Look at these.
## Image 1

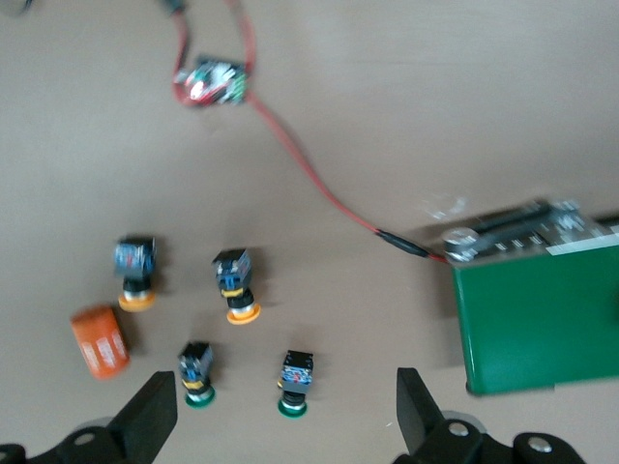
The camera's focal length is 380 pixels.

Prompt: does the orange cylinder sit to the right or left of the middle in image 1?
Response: Left

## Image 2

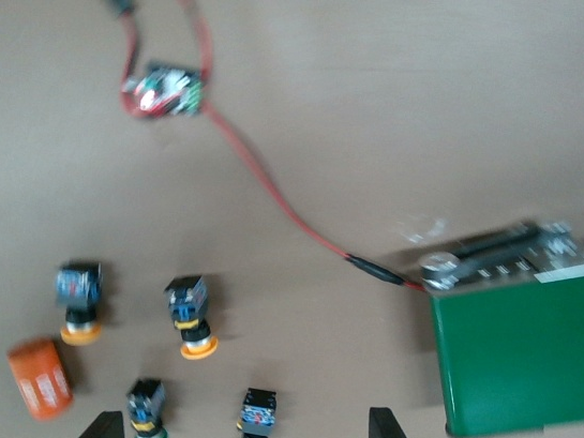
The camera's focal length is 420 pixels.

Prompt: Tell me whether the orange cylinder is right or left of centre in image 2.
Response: Left

